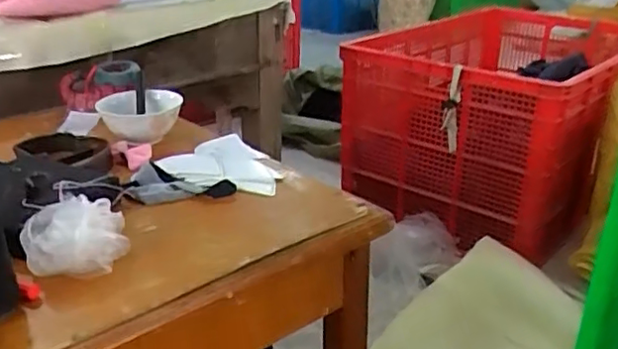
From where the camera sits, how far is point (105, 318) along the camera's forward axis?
518 millimetres

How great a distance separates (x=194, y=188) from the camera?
0.757 meters

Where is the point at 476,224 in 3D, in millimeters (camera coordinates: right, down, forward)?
(461, 137, 1694)

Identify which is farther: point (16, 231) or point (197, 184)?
point (197, 184)

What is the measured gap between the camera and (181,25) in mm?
1214

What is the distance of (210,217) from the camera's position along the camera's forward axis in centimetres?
68.5

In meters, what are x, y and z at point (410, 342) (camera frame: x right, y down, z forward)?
(0.215, 0.356, 1.308)

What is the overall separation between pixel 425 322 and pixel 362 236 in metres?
0.765

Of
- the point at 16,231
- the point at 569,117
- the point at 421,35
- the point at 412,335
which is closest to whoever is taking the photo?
the point at 16,231

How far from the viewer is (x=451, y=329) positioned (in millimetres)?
1399

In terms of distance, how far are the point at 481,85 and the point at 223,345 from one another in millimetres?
1159

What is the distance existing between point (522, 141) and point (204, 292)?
1283mm

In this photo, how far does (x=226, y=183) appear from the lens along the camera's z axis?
2.460ft

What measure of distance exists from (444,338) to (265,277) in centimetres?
86.7

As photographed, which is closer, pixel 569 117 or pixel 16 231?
pixel 16 231

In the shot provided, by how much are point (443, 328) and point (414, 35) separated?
1180mm

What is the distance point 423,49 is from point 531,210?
0.857 meters

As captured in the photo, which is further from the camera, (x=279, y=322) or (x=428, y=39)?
(x=428, y=39)

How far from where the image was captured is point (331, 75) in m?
2.544

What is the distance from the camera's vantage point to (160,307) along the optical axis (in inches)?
21.47

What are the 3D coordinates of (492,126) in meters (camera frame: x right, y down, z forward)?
(0.486, -0.127, 1.631)

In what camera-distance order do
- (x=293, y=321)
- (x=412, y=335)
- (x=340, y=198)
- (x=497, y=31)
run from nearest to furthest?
(x=293, y=321) → (x=340, y=198) → (x=412, y=335) → (x=497, y=31)

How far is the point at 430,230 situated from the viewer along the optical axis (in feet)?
5.415
